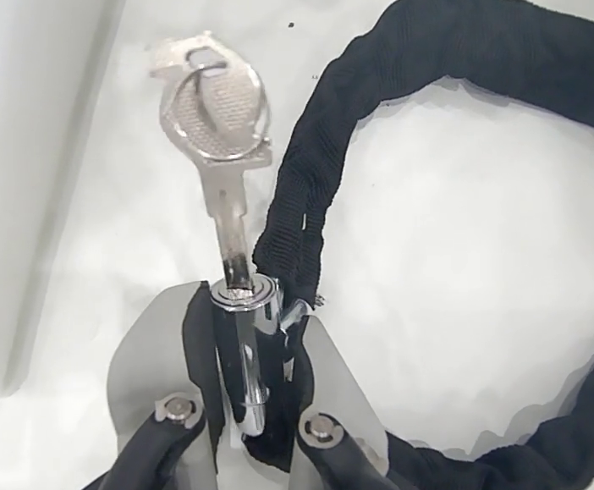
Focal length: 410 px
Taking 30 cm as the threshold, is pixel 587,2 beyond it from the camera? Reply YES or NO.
NO

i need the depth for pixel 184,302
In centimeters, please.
Close to 10 cm.

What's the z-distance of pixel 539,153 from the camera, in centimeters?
18 cm.

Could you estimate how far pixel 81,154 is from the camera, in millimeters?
About 147 mm from the camera.

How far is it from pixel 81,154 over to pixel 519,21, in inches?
My estimate is 7 in.

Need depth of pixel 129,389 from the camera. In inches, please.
Somewhere near 3 in.

